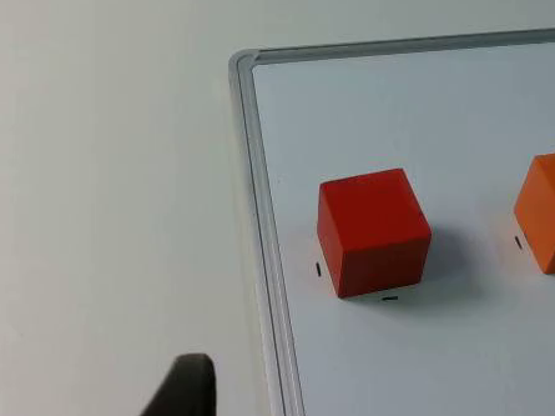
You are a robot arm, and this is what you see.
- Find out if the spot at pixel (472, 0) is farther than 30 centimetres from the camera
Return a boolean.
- true
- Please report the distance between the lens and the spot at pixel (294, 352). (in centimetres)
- About 41.9 centimetres.
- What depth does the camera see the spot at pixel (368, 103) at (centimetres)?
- 54.8 centimetres or so.
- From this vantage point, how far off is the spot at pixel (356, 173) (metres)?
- Approximately 0.503 metres.
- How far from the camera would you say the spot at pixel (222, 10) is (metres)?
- I'd say 0.624 metres.
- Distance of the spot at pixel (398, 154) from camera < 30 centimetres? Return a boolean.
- false
